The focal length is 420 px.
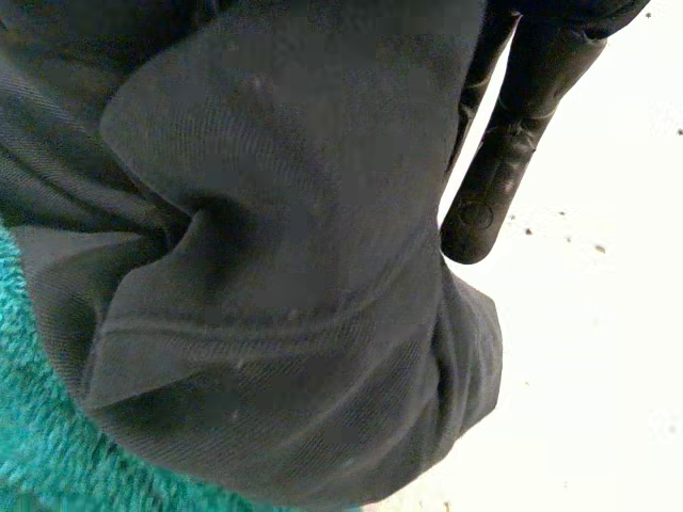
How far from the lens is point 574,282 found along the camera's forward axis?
0.456 metres

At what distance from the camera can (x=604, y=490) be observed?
0.438 meters

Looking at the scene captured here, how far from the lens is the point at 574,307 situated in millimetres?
455

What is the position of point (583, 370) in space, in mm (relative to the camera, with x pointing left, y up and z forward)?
(-265, -127, 450)

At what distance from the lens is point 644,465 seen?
0.429 metres

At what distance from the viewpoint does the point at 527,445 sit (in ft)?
1.514

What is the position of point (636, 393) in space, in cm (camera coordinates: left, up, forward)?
(-31.2, -14.7, 43.4)

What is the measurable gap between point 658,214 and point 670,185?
0.033m

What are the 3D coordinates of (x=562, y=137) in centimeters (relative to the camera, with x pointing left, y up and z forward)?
(-25.2, 12.9, 46.7)

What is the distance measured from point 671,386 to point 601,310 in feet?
0.320

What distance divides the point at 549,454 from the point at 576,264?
211 millimetres

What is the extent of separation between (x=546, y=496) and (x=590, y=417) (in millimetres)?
99

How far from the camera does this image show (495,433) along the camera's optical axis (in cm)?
47.1

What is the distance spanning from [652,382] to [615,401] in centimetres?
4.1

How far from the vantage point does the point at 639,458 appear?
43.1 cm

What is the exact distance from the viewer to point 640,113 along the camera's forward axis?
447 mm

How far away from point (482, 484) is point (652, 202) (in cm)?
36.0

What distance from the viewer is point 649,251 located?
1.436 ft
